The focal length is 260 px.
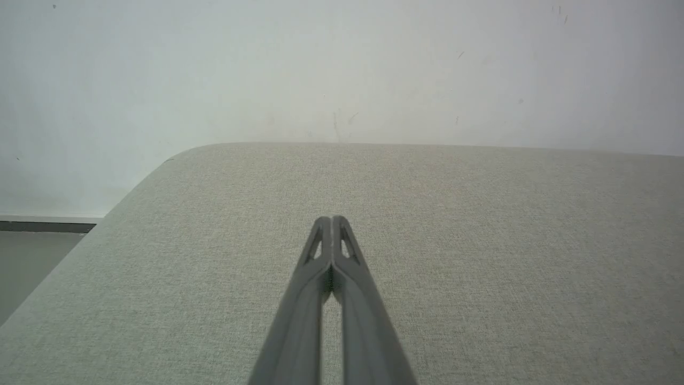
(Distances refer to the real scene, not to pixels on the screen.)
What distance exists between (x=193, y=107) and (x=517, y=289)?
2.089 feet

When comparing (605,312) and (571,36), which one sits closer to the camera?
(605,312)

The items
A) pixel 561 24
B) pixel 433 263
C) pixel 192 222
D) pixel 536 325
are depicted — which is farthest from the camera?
pixel 561 24

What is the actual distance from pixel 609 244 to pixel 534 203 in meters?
0.074

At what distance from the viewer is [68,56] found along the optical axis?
48.8 cm

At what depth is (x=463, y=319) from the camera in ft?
0.620

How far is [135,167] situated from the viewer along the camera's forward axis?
641 millimetres

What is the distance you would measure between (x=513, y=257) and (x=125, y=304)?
1.094 feet

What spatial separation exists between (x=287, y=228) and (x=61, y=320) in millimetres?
198

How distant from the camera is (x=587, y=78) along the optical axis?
1.694 ft

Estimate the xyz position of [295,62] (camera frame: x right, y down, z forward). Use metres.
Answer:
(-0.088, -0.242, 0.512)

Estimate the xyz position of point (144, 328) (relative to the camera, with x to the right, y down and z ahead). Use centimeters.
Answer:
(-14.8, 10.9, 19.2)

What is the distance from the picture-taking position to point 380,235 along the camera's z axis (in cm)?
26.0

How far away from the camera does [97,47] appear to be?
0.482 metres

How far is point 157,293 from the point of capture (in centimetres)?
21.6

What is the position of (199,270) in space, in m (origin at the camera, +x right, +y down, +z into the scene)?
(-0.127, 0.077, 0.233)

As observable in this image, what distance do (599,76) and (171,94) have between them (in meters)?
0.897

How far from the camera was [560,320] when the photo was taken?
181 millimetres

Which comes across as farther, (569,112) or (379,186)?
(569,112)

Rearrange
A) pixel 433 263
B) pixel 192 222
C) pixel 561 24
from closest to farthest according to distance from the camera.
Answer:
pixel 433 263 → pixel 192 222 → pixel 561 24

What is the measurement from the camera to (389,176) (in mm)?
349

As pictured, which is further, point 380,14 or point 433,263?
point 380,14

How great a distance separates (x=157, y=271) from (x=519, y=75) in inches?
26.57
